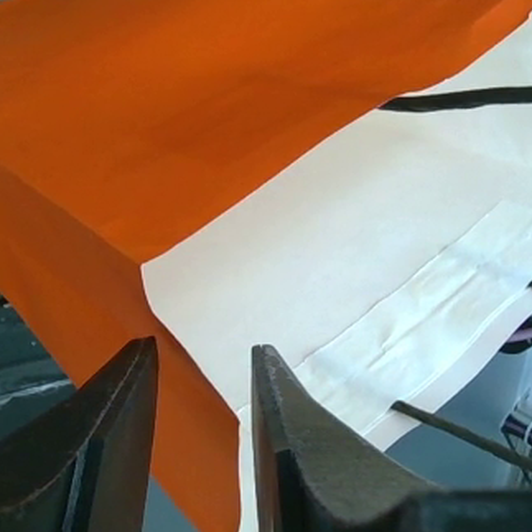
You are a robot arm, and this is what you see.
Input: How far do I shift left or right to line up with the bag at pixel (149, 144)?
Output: Probably 1.5 cm to the left.
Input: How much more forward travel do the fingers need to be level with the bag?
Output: It's 5.1 cm.
